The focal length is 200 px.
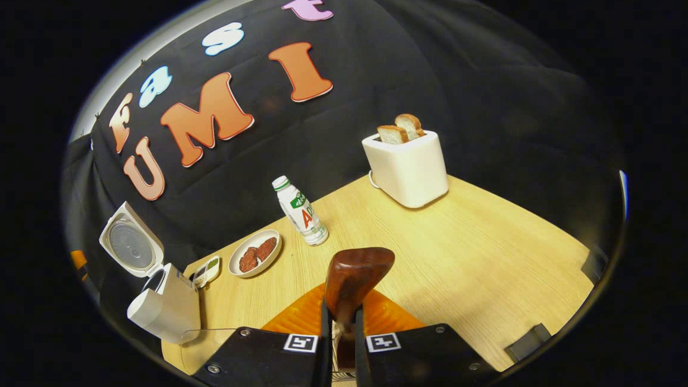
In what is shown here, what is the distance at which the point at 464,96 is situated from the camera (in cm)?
54.1

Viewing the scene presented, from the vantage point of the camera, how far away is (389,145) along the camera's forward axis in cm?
33.9

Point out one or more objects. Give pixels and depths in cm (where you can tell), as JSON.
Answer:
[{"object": "rice cooker", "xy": [163, 305]}, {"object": "small divided dish", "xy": [206, 271], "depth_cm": 50.6}, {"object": "dark wooden spoon", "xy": [356, 273], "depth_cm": 7.7}, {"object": "small bottle", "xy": [301, 210], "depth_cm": 38.8}, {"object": "wooden table", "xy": [463, 261], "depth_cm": 23.0}, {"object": "white toaster", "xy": [407, 166], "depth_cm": 32.7}]

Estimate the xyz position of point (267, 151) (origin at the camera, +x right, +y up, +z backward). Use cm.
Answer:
(-26.8, 17.1, -62.3)

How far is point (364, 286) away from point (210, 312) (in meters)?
0.544

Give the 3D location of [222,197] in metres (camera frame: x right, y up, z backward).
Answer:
(-0.482, -0.015, -0.651)

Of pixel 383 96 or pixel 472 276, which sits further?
pixel 383 96

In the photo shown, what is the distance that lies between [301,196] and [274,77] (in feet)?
1.641

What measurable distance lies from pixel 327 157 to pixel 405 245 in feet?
1.556

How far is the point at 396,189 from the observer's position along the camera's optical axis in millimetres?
393

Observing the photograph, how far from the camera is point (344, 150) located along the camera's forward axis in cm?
68.5

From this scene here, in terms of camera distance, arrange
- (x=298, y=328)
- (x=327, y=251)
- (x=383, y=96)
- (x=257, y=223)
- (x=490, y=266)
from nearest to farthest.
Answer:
(x=298, y=328) < (x=490, y=266) < (x=327, y=251) < (x=383, y=96) < (x=257, y=223)

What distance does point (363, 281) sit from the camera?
7.9 centimetres

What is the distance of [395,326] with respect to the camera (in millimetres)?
77

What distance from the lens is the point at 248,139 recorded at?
58.8cm

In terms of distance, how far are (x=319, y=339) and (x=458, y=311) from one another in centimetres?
20.9

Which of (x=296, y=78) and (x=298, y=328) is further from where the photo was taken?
(x=296, y=78)

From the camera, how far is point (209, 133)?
53.3 cm
